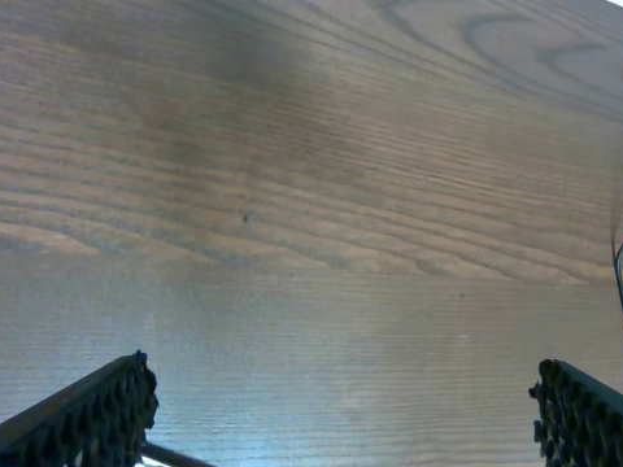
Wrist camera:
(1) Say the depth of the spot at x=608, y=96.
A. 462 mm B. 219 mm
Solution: A
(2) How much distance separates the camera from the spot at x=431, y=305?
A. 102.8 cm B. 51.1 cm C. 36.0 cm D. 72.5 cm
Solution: C
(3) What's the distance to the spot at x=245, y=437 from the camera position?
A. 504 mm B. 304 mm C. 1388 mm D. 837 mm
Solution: B
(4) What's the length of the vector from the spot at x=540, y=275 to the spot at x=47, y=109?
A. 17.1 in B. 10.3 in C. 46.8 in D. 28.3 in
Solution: A
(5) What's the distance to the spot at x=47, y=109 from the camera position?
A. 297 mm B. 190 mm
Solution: A
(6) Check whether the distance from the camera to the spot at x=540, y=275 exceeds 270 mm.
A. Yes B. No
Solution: A
